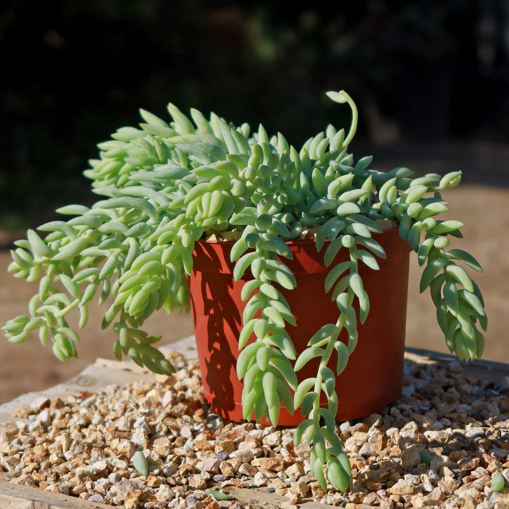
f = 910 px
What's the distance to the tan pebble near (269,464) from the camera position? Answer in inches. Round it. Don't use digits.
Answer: Twenty-three inches.
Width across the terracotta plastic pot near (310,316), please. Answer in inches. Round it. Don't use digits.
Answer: Six inches.
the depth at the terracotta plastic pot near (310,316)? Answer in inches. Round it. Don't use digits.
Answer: Twenty-four inches.
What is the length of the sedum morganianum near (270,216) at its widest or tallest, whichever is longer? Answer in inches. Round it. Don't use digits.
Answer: Eleven inches.
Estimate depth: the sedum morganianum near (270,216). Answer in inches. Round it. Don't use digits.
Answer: Twenty-two inches.
